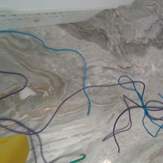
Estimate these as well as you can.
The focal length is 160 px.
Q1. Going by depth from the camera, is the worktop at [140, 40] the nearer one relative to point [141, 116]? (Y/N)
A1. N

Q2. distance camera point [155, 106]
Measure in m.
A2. Around 0.340m.

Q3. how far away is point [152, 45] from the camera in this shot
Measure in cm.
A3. I'd say 40.2cm.

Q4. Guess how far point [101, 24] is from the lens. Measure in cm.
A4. 33.8cm from the camera.

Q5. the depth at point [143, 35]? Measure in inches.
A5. Around 15.7in.

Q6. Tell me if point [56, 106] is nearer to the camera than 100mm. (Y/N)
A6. N

